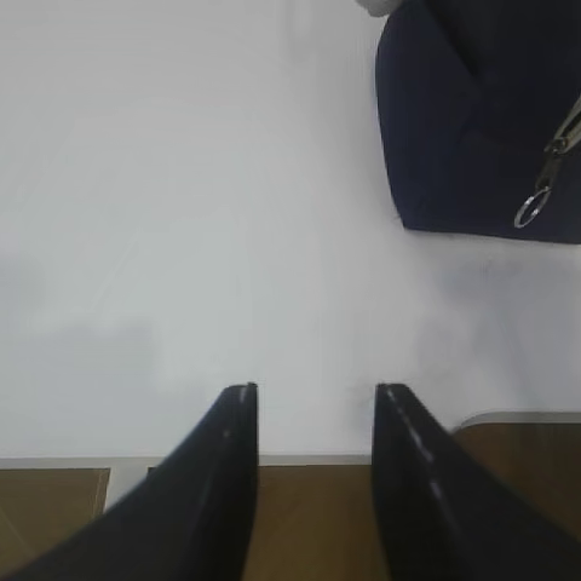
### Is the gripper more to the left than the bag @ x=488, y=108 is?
Yes

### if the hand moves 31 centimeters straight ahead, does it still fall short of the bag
No

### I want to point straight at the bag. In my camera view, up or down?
up

